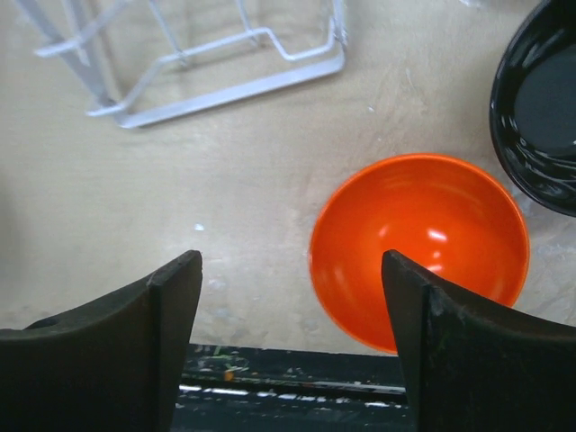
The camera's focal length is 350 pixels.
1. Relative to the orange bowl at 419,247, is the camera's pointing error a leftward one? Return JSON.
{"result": "yes"}
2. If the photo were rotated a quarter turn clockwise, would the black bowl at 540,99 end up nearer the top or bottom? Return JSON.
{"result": "bottom"}
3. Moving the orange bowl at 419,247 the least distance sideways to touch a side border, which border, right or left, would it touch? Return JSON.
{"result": "right"}
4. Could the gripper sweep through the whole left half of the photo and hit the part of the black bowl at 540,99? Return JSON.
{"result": "no"}
